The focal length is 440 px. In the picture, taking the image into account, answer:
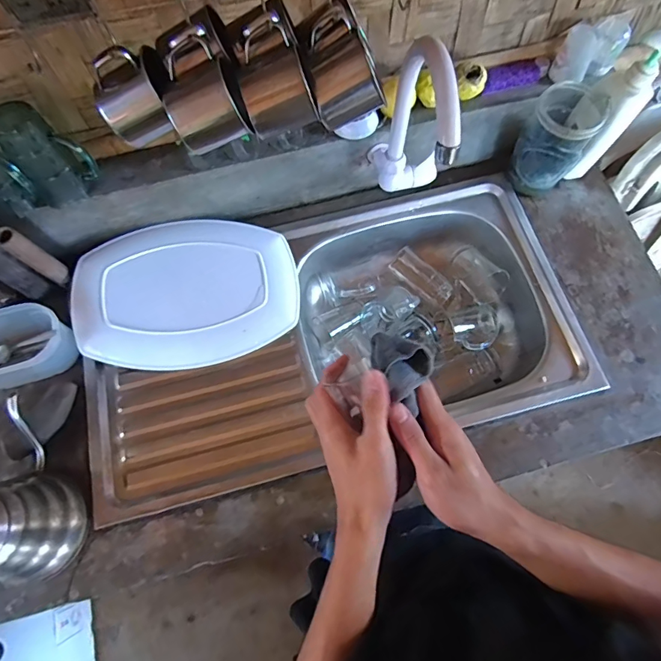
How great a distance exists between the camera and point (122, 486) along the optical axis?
0.61m

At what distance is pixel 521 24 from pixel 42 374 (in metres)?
0.89

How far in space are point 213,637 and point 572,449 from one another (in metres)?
1.24

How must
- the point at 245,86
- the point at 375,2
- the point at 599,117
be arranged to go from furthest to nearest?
1. the point at 599,117
2. the point at 375,2
3. the point at 245,86

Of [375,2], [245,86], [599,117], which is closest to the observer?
[245,86]

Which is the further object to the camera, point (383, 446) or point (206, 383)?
point (206, 383)

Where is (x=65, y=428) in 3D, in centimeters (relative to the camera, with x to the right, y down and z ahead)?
(-38.6, 14.3, 63.8)

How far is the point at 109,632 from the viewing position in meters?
1.30

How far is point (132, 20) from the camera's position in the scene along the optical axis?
1.797 ft

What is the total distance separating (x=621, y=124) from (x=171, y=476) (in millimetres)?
846

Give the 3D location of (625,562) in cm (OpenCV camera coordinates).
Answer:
(23.8, 18.7, 35.3)

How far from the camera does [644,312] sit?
27.13 inches

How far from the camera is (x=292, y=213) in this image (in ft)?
2.55

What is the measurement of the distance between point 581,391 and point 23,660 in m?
1.35

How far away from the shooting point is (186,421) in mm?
658

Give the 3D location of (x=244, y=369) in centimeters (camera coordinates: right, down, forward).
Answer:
(-13.4, 6.1, 68.5)

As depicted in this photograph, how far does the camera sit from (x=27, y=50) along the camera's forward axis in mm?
550

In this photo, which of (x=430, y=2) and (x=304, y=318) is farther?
(x=304, y=318)

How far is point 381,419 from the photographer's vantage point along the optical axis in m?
0.36

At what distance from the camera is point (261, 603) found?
1.36 meters

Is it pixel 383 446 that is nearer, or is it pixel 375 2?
pixel 383 446

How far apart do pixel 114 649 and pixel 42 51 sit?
1.51 metres

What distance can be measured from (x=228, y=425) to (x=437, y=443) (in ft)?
1.26
